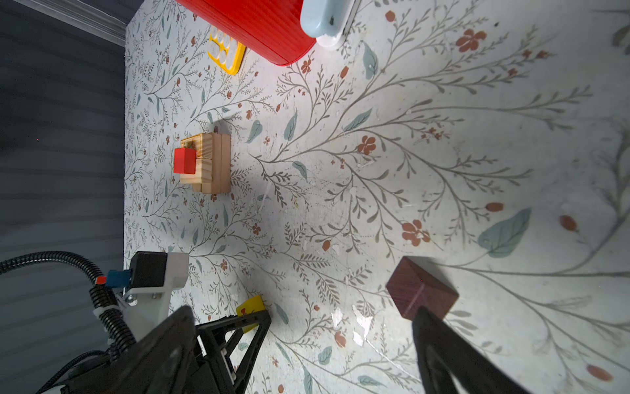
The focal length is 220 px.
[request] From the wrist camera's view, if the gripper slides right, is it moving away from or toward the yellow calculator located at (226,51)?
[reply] away from
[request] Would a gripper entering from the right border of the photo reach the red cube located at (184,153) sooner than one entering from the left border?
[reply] no
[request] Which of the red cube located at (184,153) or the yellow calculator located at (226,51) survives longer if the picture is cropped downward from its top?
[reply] the red cube
